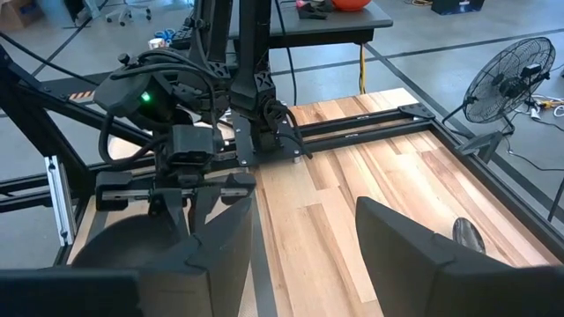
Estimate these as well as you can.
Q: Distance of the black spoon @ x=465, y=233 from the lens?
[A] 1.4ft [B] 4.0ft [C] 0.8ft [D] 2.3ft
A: [A] 1.4ft
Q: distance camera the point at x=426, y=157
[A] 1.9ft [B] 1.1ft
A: [A] 1.9ft
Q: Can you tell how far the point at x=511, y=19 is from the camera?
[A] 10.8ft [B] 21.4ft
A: [A] 10.8ft
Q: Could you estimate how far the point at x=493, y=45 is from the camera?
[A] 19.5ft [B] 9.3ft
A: [B] 9.3ft
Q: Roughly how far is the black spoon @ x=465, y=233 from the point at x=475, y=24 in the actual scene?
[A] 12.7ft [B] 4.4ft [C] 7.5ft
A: [A] 12.7ft
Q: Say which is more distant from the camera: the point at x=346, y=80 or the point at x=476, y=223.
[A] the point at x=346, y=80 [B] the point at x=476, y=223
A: [A] the point at x=346, y=80
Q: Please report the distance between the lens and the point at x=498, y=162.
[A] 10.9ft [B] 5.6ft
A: [B] 5.6ft
